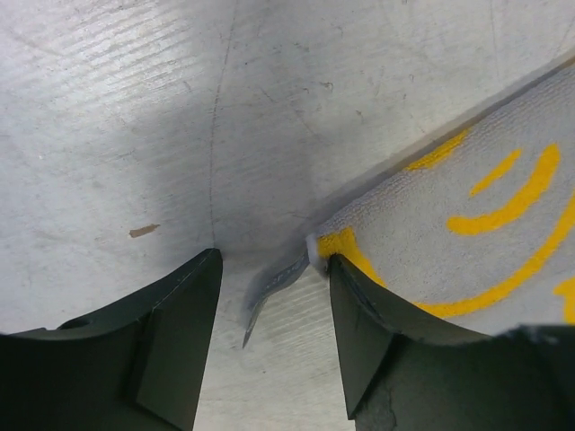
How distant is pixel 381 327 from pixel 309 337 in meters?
0.119

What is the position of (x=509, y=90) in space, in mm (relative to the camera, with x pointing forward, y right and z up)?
(139, 89, 51)

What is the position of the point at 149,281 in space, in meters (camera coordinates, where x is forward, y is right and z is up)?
(0.154, -0.059, -0.027)

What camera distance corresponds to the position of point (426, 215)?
0.160m

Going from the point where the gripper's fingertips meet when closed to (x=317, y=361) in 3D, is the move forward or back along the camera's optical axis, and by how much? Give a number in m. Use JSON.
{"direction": "forward", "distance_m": 0.045}

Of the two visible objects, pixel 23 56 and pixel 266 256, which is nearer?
pixel 23 56

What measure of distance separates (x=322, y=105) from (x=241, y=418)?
0.183m

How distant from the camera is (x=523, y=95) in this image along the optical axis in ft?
0.461

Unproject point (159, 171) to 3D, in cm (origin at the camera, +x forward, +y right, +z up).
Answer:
(13.2, -4.7, 1.8)

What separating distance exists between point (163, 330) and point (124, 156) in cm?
7.2

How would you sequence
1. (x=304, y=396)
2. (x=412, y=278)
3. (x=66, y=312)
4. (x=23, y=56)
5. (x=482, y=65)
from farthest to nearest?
(x=304, y=396) → (x=412, y=278) → (x=66, y=312) → (x=482, y=65) → (x=23, y=56)

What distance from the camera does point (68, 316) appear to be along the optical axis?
15.5cm

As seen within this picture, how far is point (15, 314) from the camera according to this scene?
5.94 inches

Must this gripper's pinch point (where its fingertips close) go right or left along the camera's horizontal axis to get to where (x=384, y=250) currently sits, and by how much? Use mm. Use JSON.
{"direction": "right", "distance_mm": 51}

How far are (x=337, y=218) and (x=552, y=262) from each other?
0.402 feet

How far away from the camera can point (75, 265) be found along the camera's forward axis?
14.5 centimetres

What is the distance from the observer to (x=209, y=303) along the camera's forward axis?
133mm

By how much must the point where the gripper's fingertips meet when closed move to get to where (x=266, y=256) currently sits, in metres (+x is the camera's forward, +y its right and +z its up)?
(0.008, -0.004, 0.001)

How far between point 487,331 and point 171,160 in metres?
0.193

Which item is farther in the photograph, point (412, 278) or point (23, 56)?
point (412, 278)

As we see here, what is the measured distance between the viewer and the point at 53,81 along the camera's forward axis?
4.45 inches

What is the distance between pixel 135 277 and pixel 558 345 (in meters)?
0.151

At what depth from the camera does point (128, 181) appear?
132mm

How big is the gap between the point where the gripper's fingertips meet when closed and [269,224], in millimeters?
15

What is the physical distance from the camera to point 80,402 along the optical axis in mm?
57

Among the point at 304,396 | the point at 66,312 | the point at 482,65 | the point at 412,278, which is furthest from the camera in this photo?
the point at 304,396
